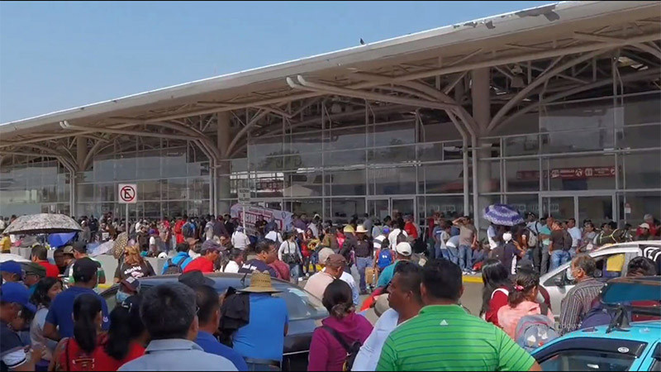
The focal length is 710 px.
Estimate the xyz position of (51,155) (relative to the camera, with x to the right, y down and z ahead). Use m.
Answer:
(-16.43, -1.83, 42.09)

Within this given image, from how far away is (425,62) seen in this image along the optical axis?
17.8 m

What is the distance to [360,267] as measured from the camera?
16562 mm

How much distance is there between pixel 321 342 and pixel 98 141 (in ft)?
118

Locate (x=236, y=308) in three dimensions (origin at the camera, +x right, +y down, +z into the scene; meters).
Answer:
(-0.75, 0.98, 5.71)

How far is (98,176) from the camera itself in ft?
138

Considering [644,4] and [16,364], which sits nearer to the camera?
[16,364]

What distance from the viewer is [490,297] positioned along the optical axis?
6746 millimetres

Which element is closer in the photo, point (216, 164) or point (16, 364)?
point (16, 364)

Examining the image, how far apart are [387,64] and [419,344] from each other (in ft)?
45.3

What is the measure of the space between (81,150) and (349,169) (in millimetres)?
20921

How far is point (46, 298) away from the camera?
20.6 feet

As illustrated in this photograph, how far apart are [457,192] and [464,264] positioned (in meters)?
5.22

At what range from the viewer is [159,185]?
37781mm

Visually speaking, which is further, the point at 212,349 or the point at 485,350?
the point at 212,349

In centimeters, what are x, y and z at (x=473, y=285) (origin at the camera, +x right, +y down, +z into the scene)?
(293, 203, 1459)

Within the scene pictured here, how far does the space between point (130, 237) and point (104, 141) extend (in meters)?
15.2

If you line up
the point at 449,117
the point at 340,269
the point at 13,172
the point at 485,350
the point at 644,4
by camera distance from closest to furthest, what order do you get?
1. the point at 485,350
2. the point at 340,269
3. the point at 644,4
4. the point at 449,117
5. the point at 13,172

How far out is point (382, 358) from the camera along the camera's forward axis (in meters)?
3.26

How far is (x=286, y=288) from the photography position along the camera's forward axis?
7930mm

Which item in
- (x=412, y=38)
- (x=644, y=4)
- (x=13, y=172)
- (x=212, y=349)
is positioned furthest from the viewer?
(x=13, y=172)

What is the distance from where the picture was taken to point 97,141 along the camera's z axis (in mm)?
38656

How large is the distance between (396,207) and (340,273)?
62.0 feet
